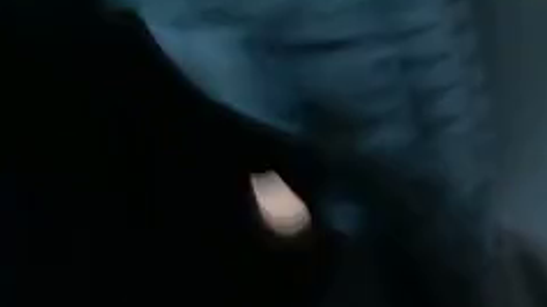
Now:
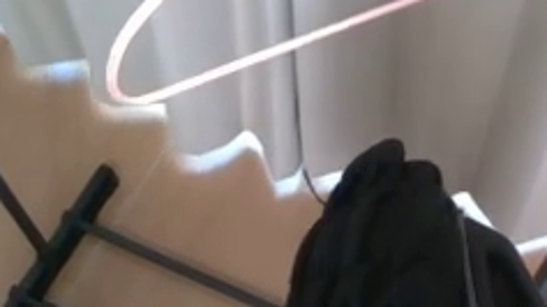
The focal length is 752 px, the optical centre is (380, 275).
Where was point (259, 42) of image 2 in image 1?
out of view
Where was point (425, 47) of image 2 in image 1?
out of view
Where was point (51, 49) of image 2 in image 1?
out of view
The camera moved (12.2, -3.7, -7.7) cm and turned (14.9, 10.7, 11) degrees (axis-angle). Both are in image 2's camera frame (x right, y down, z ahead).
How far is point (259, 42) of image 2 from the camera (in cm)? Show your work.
Same point in image 1: out of view, so can't triangulate
Depth by eye ≈ 109.3 cm
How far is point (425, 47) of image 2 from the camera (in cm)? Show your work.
Same point in image 1: out of view, so can't triangulate
Depth by eye ≈ 98.3 cm
